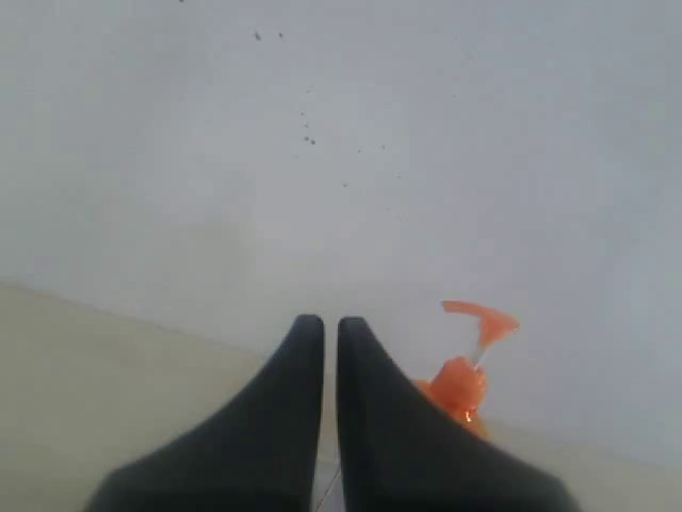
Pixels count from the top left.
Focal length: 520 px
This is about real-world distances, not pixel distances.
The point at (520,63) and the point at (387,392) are 631 millimeters apart.
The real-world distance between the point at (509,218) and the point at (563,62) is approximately 202 millimeters.
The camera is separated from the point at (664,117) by 660 millimeters.
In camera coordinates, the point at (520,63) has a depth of 633 millimeters.
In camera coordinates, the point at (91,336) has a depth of 668 millimeters.
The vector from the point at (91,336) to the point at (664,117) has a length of 768 millimeters.
